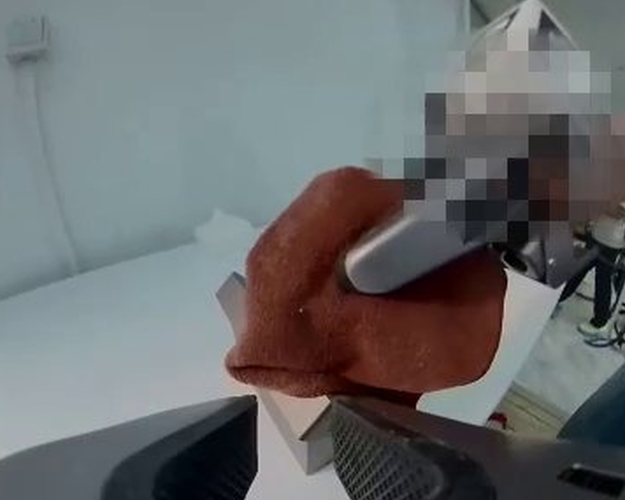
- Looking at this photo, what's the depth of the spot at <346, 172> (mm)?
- Looks like 125 mm.
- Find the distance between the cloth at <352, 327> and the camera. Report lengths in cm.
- Looks like 10.8 cm.
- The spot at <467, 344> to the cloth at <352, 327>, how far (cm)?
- Around 6.3 cm.
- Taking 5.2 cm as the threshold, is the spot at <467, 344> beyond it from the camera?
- yes
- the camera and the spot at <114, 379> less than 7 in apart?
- no
